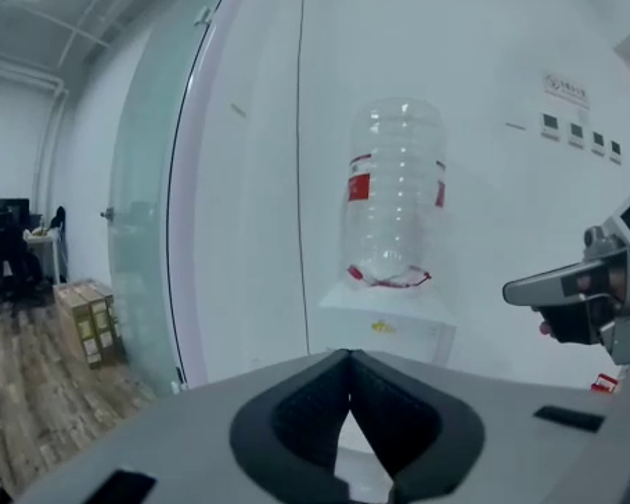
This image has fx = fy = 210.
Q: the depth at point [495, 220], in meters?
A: approximately 0.534 m
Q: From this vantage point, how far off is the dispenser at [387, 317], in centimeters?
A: approximately 39.8 cm
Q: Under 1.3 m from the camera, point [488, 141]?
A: yes
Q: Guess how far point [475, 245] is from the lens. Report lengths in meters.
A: approximately 0.565 m
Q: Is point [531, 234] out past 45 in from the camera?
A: no
